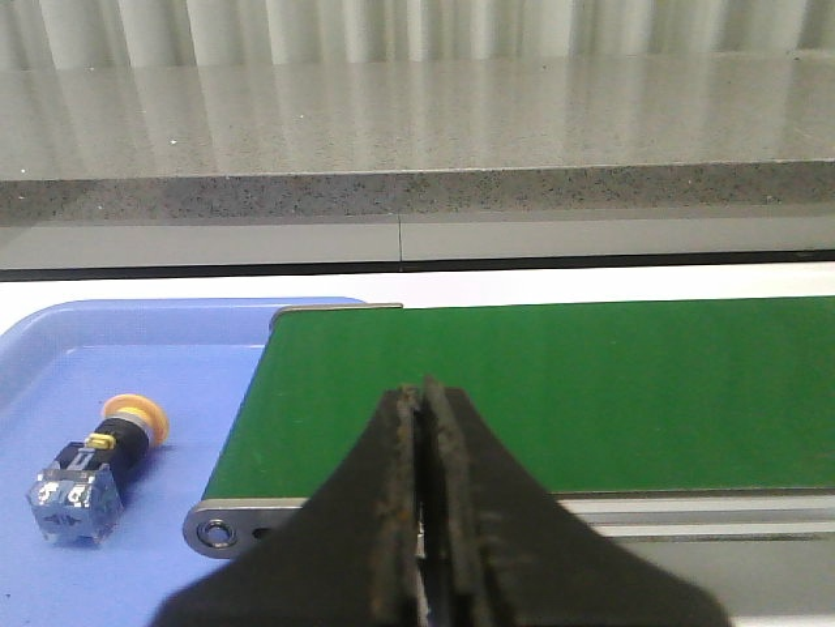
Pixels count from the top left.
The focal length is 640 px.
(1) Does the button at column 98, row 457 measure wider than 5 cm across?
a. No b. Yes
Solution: a.
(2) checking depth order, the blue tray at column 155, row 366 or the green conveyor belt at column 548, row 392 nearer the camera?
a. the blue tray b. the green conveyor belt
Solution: b.
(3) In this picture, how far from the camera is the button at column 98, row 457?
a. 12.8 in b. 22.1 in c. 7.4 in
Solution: a.
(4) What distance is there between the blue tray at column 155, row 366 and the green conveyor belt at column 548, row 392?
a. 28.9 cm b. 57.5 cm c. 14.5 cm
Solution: a.
